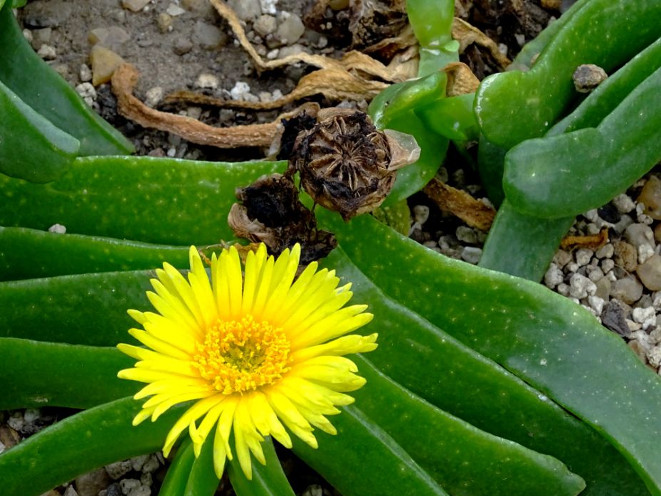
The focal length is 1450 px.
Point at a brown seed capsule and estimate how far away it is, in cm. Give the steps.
Pixel: (350, 161)
Edges: (290, 161), (417, 158)
Size in the image = sqrt((417 - 290)^2 + (161 - 158)^2) = 127 px
Real size: about 2.4 cm
Depth = focal length * real size / size in the image = 1450 * 2.4 / 127 = 27.4 cm
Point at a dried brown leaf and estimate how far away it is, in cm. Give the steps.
Pixel: (186, 122)
Edges: (113, 93), (272, 141)
Size in the image = sqrt((272 - 113)^2 + (141 - 93)^2) = 166 px
Real size: about 3.6 cm
Depth = focal length * real size / size in the image = 1450 * 3.6 / 166 = 31.4 cm
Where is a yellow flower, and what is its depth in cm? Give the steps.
Pixel: (247, 351)
Edges: (119, 372), (375, 334)
Size in the image = sqrt((375 - 119)^2 + (372 - 334)^2) = 259 px
Real size: about 4.5 cm
Depth = focal length * real size / size in the image = 1450 * 4.5 / 259 = 25.2 cm
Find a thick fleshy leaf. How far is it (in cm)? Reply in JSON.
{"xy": [1, 475], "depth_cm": 26.3}
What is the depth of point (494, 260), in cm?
29.3
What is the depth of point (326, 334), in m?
0.25
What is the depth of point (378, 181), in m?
0.27
